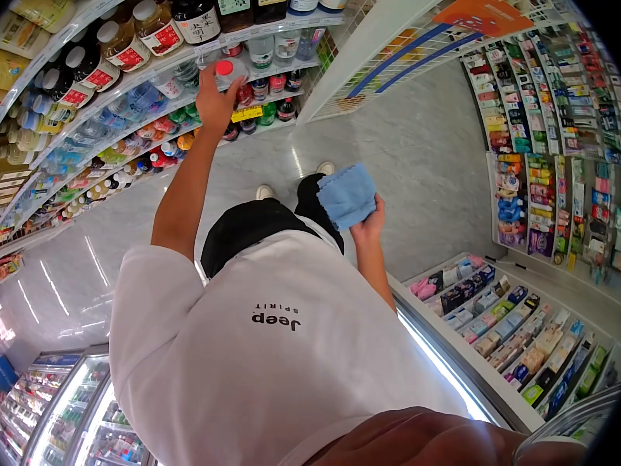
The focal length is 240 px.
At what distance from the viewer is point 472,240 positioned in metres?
1.910

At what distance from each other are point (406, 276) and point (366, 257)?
1.392 meters

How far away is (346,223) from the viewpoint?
554mm

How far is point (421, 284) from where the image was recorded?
67.17 inches

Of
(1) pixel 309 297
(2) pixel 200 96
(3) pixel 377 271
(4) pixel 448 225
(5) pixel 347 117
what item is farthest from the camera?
(4) pixel 448 225

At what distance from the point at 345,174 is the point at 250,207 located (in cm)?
24.5

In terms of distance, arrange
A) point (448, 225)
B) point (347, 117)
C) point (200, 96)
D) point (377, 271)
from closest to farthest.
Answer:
point (200, 96) → point (377, 271) → point (347, 117) → point (448, 225)

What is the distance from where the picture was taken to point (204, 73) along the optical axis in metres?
0.358

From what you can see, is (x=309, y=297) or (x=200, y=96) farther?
(x=200, y=96)

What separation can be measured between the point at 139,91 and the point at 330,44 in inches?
21.70

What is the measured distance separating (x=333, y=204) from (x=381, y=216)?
120 millimetres

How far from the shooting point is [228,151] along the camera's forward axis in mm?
1308

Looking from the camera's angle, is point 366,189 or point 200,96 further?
point 366,189

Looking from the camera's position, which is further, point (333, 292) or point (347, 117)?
point (347, 117)

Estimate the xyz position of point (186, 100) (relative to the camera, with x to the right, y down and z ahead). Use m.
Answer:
(-0.351, -0.389, 0.547)

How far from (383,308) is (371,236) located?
24.0 cm

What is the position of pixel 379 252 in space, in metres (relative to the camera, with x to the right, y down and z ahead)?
(0.161, 0.045, 0.537)

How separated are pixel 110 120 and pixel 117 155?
340 mm

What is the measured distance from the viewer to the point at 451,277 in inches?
68.43

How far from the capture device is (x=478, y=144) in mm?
1654

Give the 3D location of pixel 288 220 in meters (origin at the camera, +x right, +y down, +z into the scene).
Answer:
(-0.046, -0.025, 0.496)

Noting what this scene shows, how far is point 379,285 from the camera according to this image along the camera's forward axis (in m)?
0.513

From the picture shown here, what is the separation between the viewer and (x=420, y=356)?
260 millimetres
